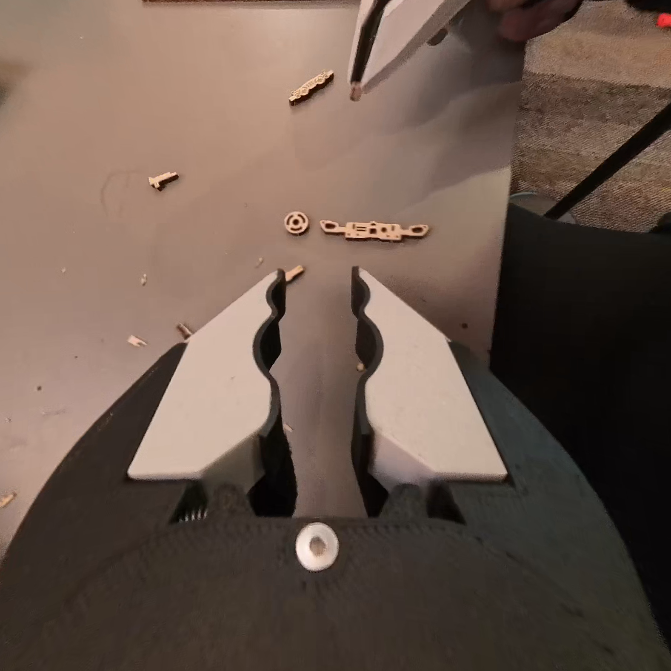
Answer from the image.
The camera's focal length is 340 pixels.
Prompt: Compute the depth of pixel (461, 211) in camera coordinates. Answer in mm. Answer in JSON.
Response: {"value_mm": 184}

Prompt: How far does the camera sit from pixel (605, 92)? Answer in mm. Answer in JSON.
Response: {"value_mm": 960}

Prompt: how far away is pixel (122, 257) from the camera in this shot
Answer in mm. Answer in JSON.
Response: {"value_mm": 183}

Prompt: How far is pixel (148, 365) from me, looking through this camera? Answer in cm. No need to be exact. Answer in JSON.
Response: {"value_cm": 17}

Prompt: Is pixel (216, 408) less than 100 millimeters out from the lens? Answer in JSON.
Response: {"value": true}

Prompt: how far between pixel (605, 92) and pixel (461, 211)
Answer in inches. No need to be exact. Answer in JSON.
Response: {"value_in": 48}

